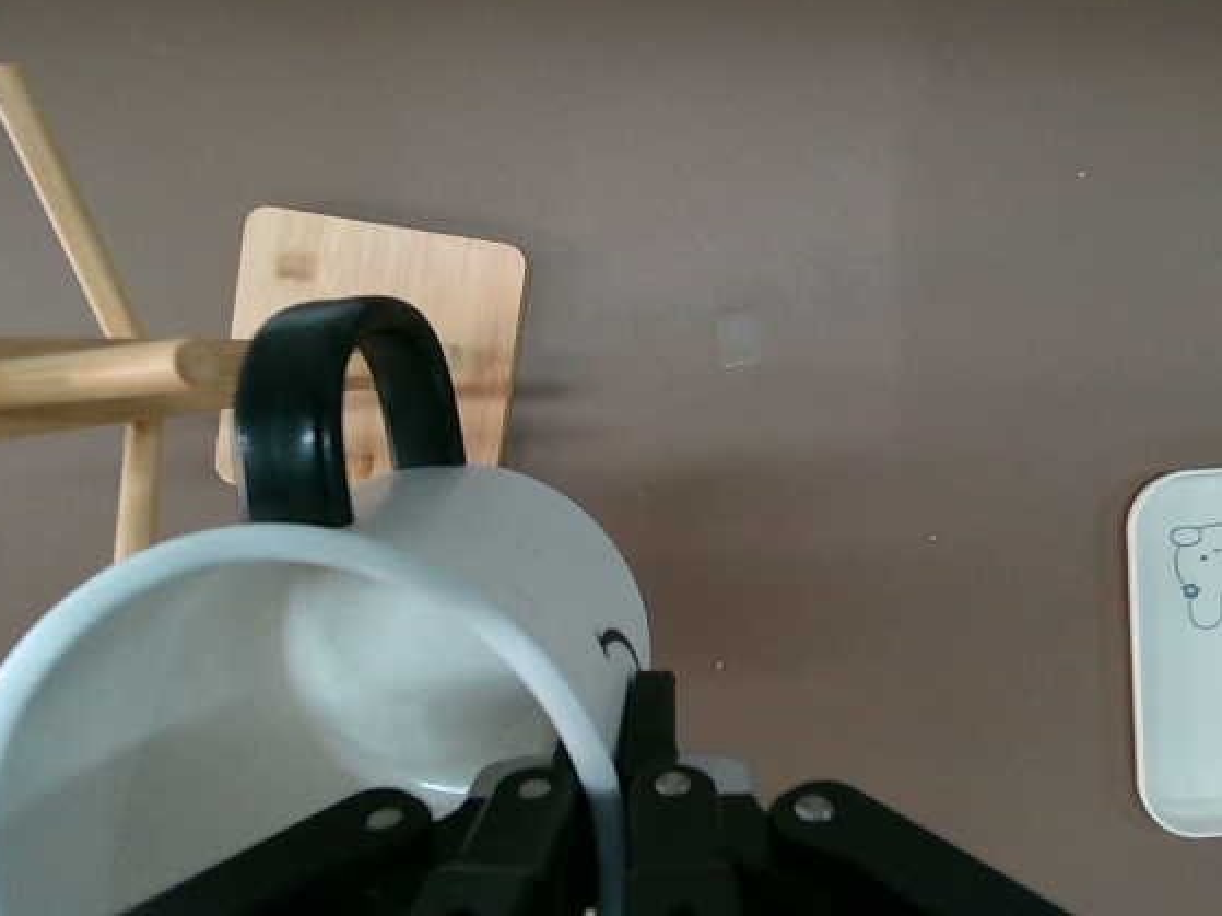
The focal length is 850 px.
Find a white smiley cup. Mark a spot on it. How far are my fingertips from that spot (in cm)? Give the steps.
Where the fingertips would meet: pixel (627, 721), depth ≈ 16.4 cm
White smiley cup: pixel (414, 630), depth ≈ 20.3 cm
Forward = object depth − fingertip depth = 20.3 − 16.4 = 3.9 cm
Right of the fingertips ≈ -5.3 cm
Down from the fingertips ≈ -0.7 cm
Total distance = √(forward² + right² + down²) = √(3.9² + (-5.3)² + (-0.7)²) = 6.6 cm
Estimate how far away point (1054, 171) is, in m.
0.482
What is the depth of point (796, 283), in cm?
48.5
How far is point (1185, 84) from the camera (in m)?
0.479
